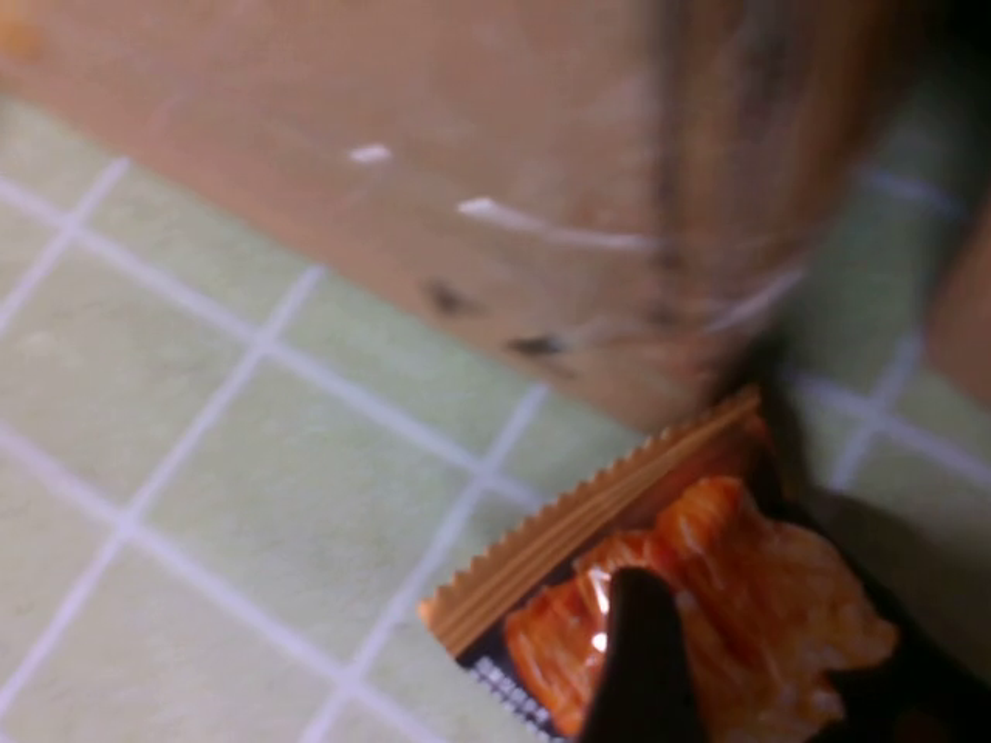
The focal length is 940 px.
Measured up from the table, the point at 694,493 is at 0.019 m.
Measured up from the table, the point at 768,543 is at 0.018 m.
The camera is 0.154 m above the table.
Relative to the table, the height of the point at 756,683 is 0.021 m.
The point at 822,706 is 0.019 m above the table.
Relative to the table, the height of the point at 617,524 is 0.021 m.
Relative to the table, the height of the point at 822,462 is 0.000 m.
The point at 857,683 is 0.017 m above the table.
